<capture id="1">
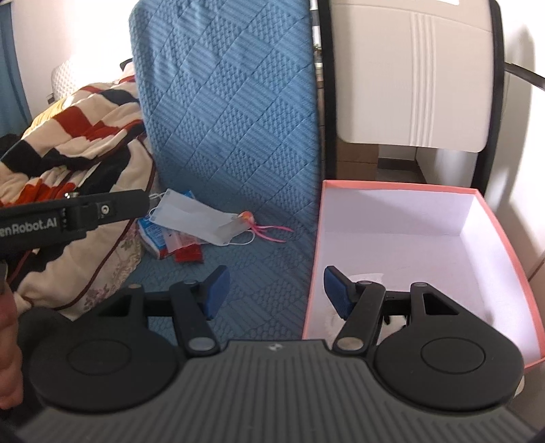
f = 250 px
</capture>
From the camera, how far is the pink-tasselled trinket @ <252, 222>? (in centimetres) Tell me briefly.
That's 51.6 cm.
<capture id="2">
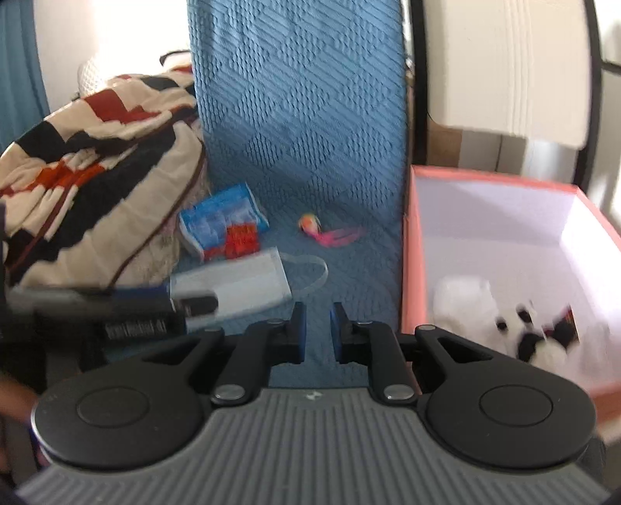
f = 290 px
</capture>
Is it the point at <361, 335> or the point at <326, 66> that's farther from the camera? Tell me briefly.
The point at <326, 66>, I'd say.
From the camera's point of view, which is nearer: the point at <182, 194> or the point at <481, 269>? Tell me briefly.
The point at <481, 269> is in front.
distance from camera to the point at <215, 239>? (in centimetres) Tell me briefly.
About 48.7 cm.
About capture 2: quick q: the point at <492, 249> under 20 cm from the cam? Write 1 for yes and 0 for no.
0
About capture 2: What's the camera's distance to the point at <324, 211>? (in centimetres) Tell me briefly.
Roughly 50.4 cm.
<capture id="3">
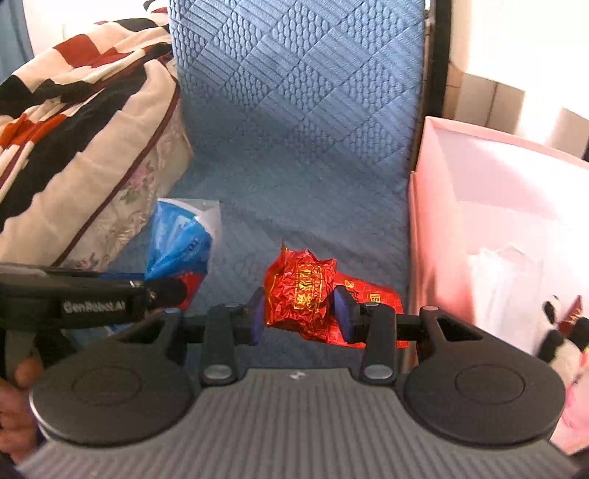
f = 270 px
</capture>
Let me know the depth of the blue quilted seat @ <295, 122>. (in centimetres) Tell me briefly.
Looks like 37.8 cm.
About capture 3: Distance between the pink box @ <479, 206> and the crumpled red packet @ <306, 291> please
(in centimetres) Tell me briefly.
Approximately 32.8 cm.
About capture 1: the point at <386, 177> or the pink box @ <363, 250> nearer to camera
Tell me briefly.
The pink box @ <363, 250> sits closer.
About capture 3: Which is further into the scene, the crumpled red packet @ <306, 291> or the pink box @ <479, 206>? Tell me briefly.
The pink box, by depth.
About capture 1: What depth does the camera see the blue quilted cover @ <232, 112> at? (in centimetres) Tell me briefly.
41.9 cm, roughly.
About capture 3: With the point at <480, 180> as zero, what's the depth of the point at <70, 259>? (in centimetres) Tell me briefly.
Just about -6.8 cm.
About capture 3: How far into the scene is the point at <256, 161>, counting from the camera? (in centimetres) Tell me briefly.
The depth is 43.2 cm.
